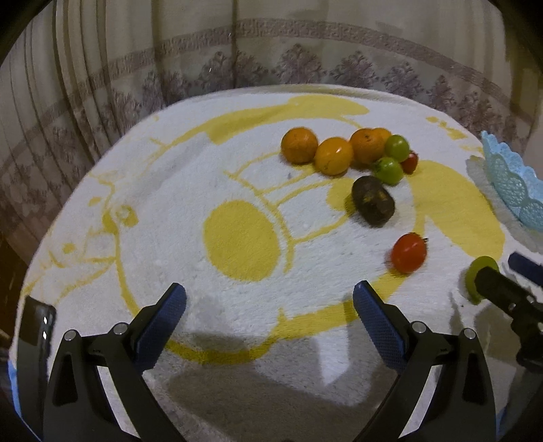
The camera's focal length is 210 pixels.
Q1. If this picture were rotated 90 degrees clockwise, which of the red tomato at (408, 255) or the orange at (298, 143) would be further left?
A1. the red tomato

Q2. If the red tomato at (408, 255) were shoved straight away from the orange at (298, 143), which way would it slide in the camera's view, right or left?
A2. right

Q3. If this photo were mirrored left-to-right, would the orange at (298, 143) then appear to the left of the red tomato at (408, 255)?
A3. no

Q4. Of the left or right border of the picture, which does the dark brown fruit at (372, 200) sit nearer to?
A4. right

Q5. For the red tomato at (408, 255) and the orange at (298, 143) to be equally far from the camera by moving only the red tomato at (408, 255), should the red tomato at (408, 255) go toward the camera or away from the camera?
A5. away from the camera

